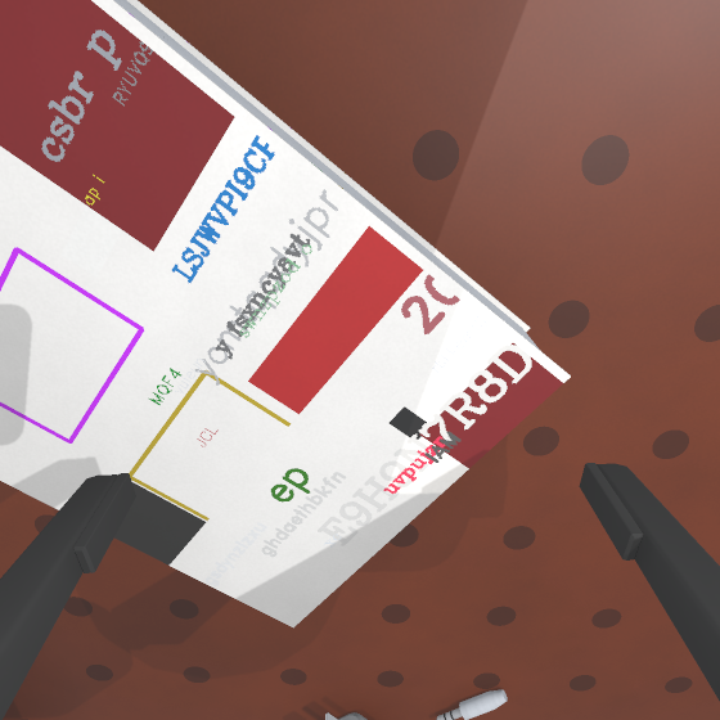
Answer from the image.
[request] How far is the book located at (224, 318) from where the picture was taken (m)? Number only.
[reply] 0.113
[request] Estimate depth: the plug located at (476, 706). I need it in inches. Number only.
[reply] 8.9
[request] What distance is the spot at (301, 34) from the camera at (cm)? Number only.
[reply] 11.6
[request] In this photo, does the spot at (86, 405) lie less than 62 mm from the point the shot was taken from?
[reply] no
